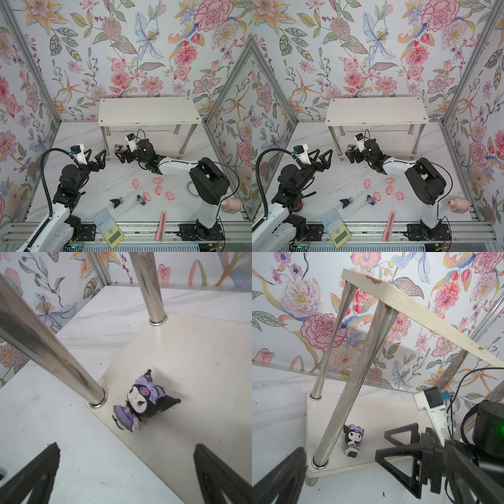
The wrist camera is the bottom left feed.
farther from viewpoint the spot at pixel <218, 295> vs the spot at pixel <251, 332>: the spot at pixel <218, 295>
the spot at pixel <80, 317> z-depth: 0.496 m
the spot at pixel <126, 311> camera distance: 0.410 m
the spot at pixel <246, 462> depth (from camera): 0.116 m
distance camera to the spot at pixel <215, 418>: 0.139 m
